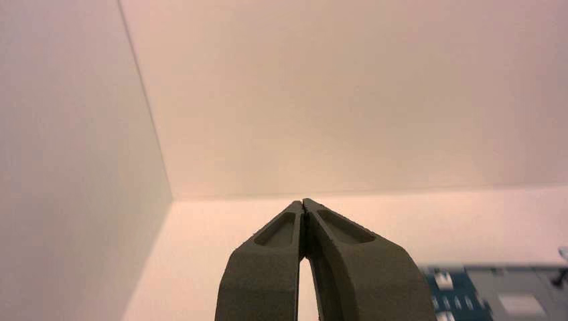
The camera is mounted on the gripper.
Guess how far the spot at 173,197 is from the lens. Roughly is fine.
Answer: Close to 68 cm.
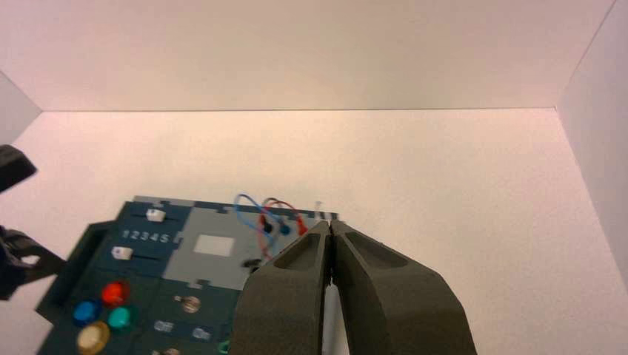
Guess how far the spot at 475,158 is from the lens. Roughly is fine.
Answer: Close to 47 cm.
